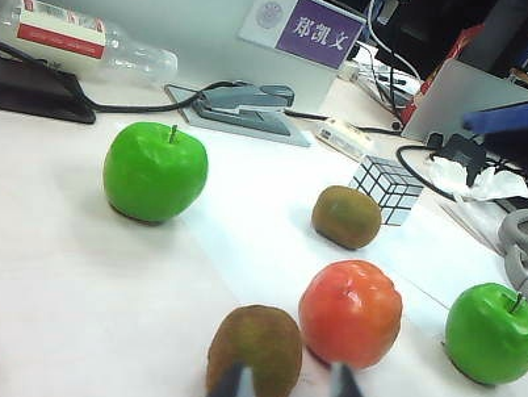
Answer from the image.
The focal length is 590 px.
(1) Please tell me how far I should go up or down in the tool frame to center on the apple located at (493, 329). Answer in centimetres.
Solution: down: 30.1 cm
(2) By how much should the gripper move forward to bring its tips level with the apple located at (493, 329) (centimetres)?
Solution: 29.1 cm
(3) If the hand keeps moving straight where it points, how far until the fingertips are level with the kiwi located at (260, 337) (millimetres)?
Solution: 191 mm
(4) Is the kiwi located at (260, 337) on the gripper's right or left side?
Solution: left
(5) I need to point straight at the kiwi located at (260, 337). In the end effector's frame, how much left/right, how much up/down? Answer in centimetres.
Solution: left: 4.6 cm, then down: 20.3 cm
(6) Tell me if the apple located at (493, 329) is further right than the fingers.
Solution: yes
